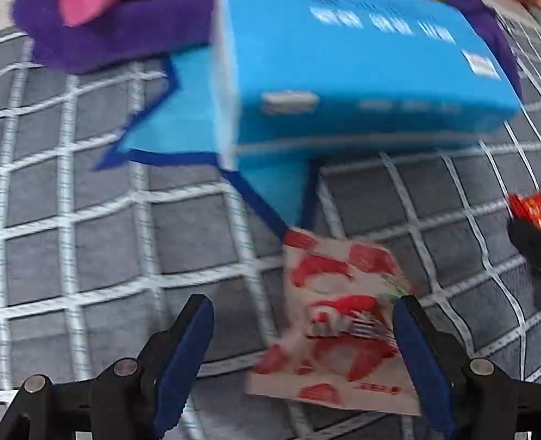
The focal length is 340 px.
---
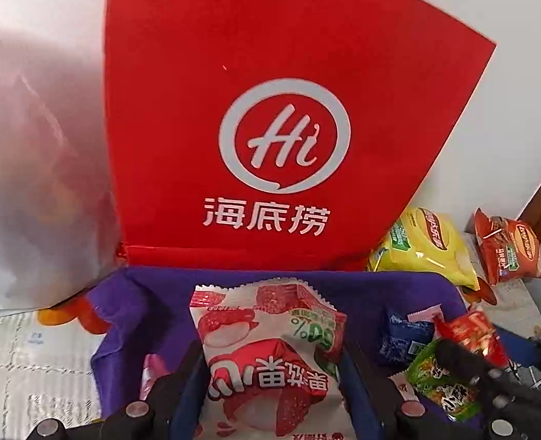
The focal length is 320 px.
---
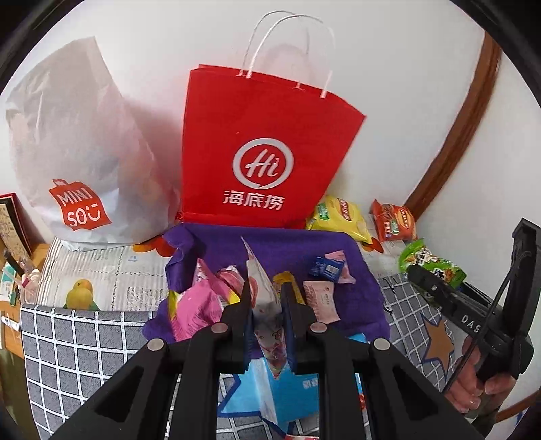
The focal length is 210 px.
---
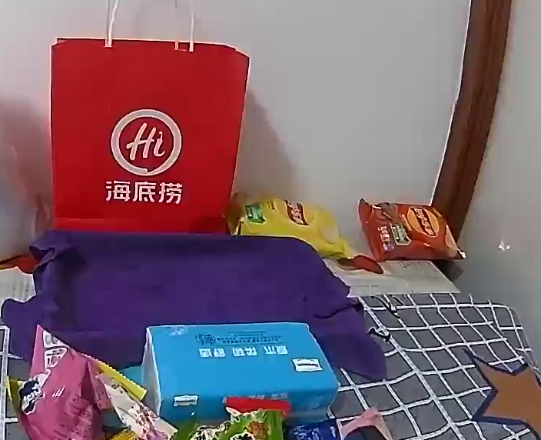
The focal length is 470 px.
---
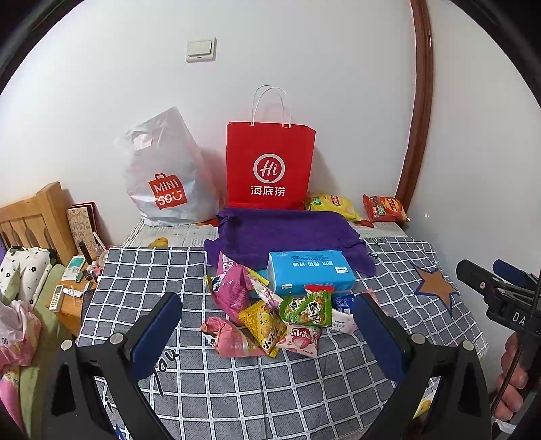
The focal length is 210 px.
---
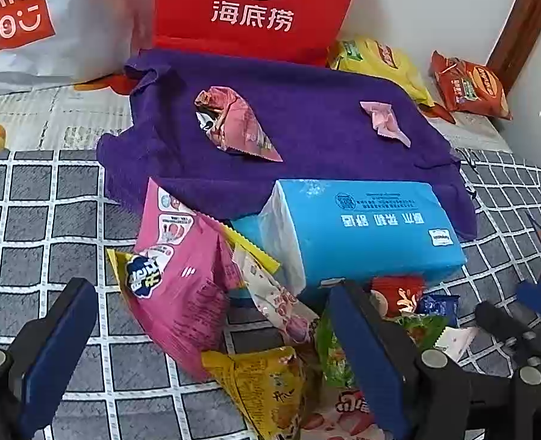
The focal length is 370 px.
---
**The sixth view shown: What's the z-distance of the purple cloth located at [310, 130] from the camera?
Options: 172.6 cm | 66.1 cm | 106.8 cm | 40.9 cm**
40.9 cm

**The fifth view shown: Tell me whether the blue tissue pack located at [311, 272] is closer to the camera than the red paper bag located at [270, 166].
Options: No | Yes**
Yes

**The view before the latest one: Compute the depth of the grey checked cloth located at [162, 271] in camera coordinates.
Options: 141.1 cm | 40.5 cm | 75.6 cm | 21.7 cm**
40.5 cm

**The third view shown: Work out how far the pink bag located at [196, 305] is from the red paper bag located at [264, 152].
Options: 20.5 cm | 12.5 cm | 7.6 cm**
20.5 cm

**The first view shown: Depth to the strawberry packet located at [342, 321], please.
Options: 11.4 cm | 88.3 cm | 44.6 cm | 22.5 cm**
11.4 cm

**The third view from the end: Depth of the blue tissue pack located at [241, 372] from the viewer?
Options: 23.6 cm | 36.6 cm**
36.6 cm

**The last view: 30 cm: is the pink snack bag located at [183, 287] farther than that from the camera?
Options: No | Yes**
No

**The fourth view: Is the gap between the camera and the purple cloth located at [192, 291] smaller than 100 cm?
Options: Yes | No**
Yes

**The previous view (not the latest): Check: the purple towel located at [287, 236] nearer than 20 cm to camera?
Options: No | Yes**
No

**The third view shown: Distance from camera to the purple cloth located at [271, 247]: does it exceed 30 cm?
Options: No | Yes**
Yes

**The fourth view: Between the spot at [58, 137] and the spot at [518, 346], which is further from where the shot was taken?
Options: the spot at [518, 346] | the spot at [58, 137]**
the spot at [518, 346]

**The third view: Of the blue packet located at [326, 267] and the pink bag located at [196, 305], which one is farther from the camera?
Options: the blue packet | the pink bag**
the blue packet

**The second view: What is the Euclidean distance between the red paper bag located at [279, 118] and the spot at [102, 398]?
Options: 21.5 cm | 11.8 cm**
21.5 cm

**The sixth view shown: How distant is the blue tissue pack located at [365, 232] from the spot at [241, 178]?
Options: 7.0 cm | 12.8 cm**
12.8 cm

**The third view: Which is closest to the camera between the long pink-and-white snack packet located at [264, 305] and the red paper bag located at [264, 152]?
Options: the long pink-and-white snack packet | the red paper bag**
the long pink-and-white snack packet

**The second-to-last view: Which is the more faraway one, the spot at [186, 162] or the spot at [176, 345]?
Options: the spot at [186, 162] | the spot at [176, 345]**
the spot at [186, 162]

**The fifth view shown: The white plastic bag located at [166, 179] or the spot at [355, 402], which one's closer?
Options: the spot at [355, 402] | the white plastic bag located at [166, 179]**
the spot at [355, 402]

